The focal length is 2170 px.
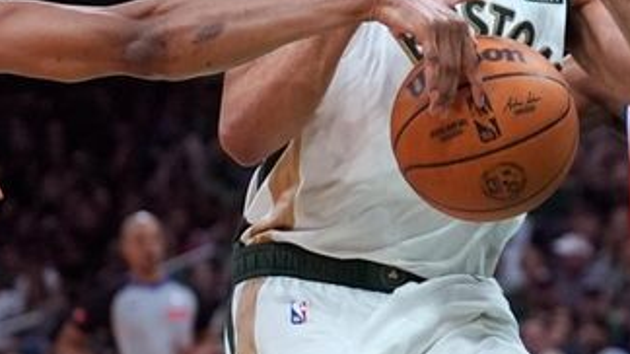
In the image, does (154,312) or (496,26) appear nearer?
(496,26)

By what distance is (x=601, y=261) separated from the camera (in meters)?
14.7

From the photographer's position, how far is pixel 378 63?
4.94 metres

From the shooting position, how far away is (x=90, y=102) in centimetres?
2204

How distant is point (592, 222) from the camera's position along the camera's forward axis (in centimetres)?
1529

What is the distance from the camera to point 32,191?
69.4ft

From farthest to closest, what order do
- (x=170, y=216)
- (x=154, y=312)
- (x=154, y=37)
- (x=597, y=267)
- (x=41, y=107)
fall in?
(x=41, y=107), (x=170, y=216), (x=597, y=267), (x=154, y=312), (x=154, y=37)

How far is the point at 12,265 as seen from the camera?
1920 centimetres

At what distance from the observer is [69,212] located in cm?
2003

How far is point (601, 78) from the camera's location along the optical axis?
5337 mm

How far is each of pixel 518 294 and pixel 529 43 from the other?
954 centimetres

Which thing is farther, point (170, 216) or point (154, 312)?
point (170, 216)

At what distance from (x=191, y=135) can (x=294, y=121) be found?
15.6 metres

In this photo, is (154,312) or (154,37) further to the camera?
(154,312)

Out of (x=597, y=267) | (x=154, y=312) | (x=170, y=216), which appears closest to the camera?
(x=154, y=312)

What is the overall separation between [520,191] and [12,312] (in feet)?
46.7

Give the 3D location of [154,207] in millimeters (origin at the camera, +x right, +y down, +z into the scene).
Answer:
(-1423, 266, 19313)

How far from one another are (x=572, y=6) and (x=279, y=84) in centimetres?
95

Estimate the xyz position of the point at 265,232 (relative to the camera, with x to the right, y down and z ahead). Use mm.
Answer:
(-115, 128, 5034)

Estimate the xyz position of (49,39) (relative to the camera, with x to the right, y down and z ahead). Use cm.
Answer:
(-53, -27, 434)

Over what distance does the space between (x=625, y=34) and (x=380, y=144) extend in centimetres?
63

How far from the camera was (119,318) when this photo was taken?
12.0m

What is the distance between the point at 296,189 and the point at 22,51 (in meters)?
0.87
